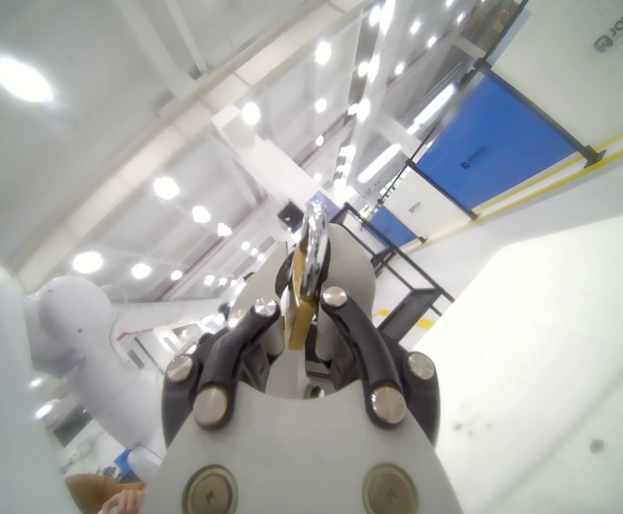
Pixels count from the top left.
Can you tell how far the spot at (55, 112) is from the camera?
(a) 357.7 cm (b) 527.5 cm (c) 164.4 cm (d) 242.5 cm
c
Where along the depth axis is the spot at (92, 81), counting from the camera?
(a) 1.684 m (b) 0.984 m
a
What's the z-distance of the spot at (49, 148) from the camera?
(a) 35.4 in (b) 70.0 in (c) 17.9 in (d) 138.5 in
b
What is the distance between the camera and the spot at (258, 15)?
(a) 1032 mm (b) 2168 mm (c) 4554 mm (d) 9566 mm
b
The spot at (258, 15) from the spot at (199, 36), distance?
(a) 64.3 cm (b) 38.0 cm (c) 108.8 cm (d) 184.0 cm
a
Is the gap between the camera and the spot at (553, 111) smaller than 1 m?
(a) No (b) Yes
a
